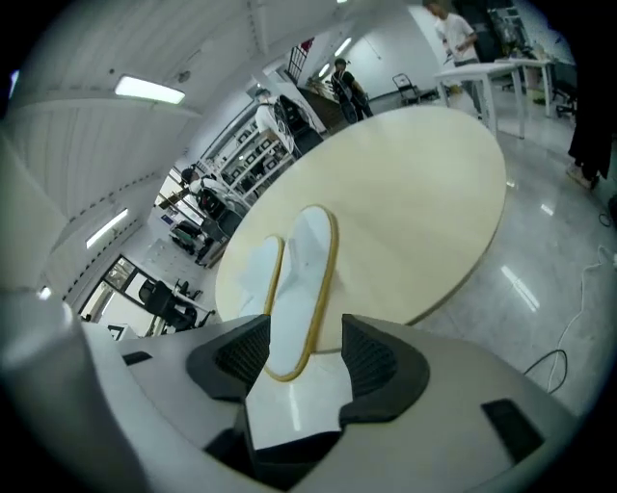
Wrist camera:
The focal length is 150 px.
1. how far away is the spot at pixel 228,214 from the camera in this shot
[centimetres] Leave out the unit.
189.3
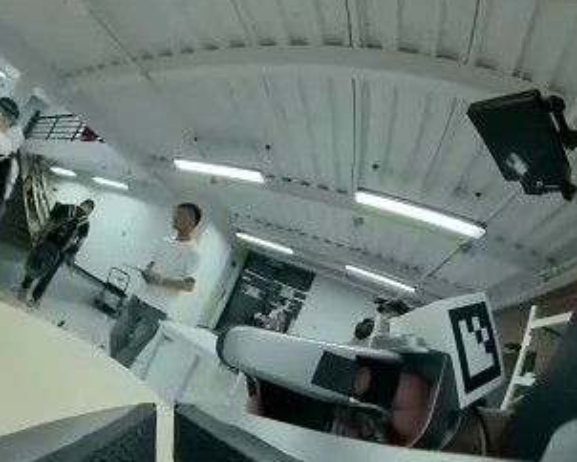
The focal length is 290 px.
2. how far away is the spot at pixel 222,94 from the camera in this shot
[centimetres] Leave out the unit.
293.8
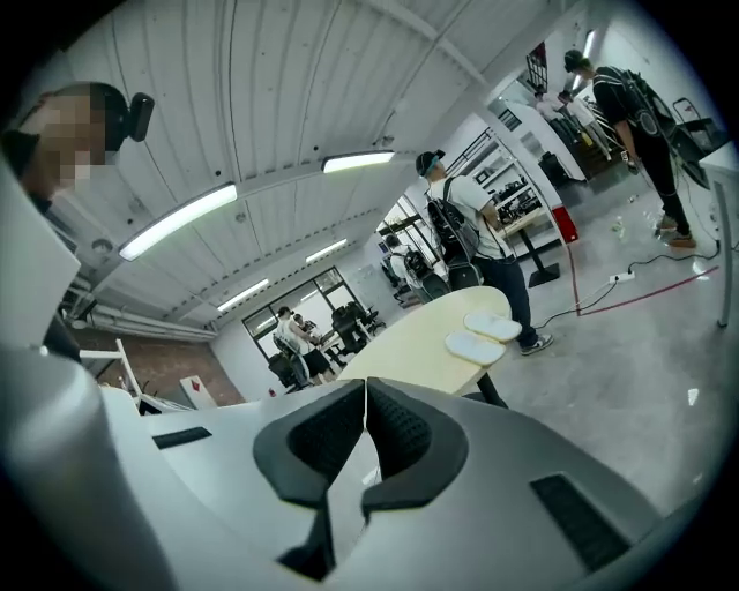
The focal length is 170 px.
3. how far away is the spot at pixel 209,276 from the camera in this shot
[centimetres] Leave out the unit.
265.3
